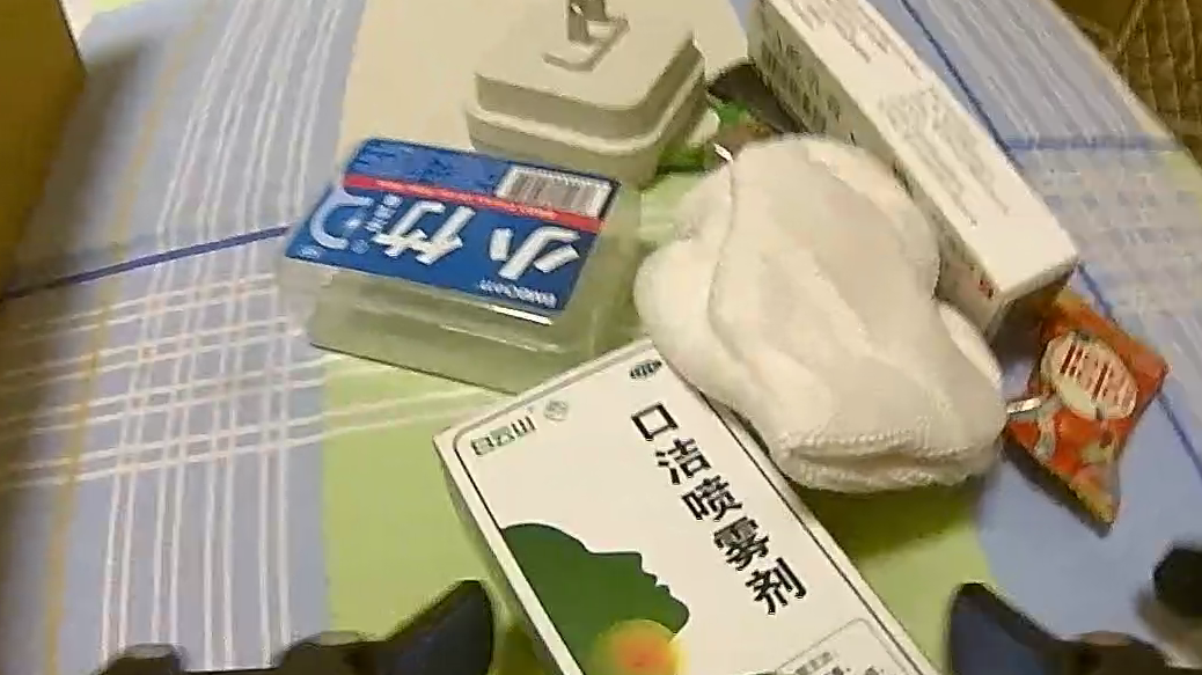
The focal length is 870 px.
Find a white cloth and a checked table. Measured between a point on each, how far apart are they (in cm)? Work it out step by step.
White cloth: at (829, 335), depth ≈ 16.0 cm
Checked table: at (169, 393), depth ≈ 19.7 cm
Gap across the image ≈ 16.9 cm
Depth gap = 19.7 - 16.0 = 3.7 cm
Straight-line distance = sqrt(gap across the image^2 + depth gap^2) = sqrt(16.9^2 + 3.7^2) = 17.3 cm
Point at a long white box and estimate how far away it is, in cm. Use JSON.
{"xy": [910, 138], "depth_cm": 21.2}
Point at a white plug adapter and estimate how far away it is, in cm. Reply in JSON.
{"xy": [580, 103], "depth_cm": 23.4}
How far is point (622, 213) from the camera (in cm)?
21.3
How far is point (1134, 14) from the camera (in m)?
0.755
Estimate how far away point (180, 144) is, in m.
0.250
